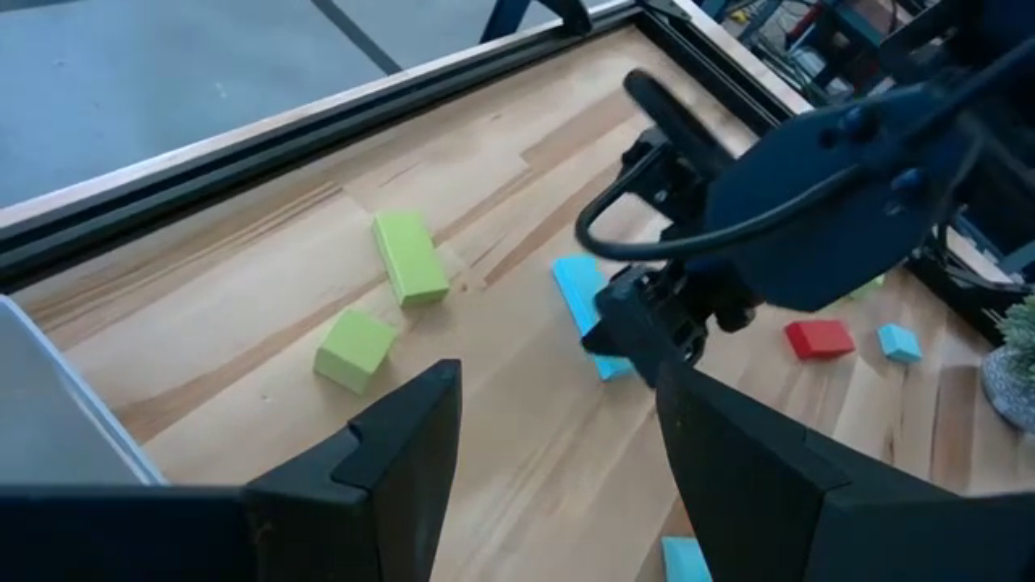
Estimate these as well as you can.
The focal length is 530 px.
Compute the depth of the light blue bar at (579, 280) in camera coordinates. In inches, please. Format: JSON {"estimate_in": 14.5}
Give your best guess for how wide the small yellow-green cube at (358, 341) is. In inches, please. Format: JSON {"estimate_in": 1.1}
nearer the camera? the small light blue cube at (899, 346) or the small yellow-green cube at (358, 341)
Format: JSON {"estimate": "small yellow-green cube"}
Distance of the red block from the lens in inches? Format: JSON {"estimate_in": 17.4}
